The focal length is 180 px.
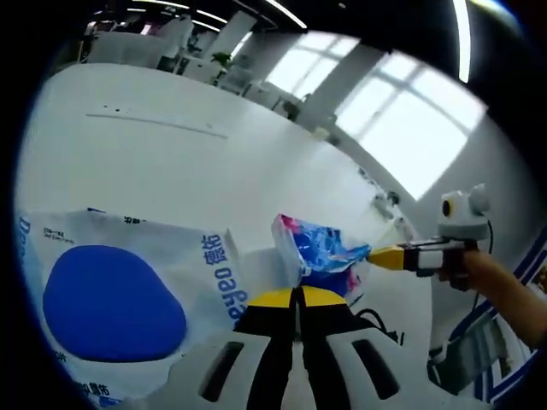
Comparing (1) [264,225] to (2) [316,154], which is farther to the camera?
(2) [316,154]

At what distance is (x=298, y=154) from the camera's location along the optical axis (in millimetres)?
527

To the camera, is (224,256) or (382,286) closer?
(224,256)

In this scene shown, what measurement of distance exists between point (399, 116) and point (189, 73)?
9.821 feet

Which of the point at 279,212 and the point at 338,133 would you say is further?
the point at 338,133

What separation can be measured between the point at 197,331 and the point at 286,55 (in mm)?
4425

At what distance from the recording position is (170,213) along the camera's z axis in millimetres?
137

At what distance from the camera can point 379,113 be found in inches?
77.82

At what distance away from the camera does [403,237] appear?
67.4 cm

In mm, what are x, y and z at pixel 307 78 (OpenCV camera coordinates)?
(303, -2389, 2641)

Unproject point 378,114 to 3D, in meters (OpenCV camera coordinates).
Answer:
(1.178, -1.293, 1.986)

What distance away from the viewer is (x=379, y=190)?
48.05 inches

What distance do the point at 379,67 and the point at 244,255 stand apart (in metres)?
3.075

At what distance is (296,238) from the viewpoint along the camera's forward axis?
0.511ft

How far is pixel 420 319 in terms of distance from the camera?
0.270m

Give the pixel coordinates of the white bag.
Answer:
(128,290)

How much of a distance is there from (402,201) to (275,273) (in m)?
2.150

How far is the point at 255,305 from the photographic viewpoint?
0.263 feet
